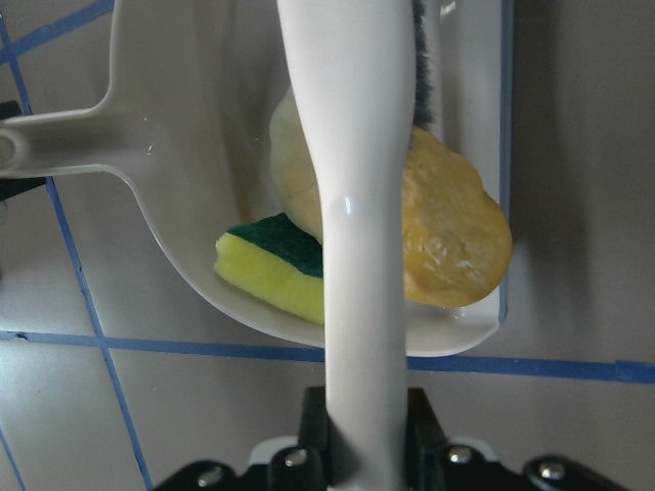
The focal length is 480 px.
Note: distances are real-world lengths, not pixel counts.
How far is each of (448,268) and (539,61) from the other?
9.7 centimetres

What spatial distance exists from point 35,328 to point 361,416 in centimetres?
42.3

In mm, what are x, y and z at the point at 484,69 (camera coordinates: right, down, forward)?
(70, -80, 212)

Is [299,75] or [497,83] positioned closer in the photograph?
[299,75]

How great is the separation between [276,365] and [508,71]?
0.23m

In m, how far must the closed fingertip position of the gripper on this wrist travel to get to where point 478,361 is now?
0.12

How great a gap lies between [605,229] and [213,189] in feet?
0.66

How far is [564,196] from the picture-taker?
0.701 feet

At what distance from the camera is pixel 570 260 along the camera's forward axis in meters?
0.22

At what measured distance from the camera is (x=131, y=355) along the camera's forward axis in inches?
15.32

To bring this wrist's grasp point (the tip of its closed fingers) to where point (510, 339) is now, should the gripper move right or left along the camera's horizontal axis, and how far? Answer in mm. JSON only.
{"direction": "right", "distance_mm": 81}

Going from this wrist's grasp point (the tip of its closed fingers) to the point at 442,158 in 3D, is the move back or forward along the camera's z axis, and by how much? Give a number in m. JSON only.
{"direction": "forward", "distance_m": 0.034}

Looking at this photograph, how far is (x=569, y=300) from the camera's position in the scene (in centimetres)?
22.6

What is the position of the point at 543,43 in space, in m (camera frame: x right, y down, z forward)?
(0.090, -0.086, 0.199)

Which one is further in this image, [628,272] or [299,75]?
[628,272]

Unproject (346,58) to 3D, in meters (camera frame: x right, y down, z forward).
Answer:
(0.005, -0.051, 0.129)

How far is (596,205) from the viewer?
20.9cm

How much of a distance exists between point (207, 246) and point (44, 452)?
409 millimetres

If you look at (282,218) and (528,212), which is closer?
(528,212)

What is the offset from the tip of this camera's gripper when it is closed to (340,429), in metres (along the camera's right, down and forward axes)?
(-0.009, -0.008, -0.031)

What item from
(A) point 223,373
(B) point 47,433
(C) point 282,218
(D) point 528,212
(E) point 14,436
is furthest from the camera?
(E) point 14,436

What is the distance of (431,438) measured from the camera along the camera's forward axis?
12.4 cm

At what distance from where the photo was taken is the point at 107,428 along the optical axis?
0.44m

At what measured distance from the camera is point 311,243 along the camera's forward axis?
0.25m

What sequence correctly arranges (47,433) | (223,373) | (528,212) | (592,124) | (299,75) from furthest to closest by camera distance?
(47,433), (223,373), (528,212), (592,124), (299,75)

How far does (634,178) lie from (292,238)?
159mm

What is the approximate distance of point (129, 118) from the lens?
24.2 cm
